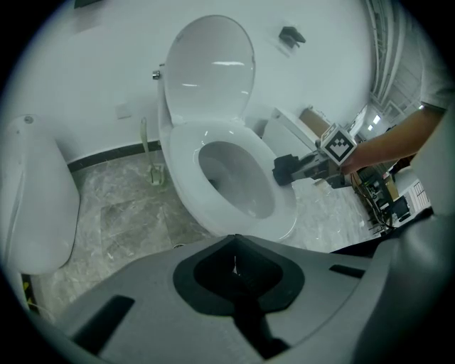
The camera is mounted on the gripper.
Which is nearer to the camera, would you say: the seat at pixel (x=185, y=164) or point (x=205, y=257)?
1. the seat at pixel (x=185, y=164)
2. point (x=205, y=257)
2.

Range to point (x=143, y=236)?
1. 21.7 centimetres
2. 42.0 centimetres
2.

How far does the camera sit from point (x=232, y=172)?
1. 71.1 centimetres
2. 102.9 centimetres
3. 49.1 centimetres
3.

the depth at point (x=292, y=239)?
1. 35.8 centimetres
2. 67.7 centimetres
2.

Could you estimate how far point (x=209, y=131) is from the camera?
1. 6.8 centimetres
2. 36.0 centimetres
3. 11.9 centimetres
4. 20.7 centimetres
2.

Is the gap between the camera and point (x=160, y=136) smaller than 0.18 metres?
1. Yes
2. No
2.

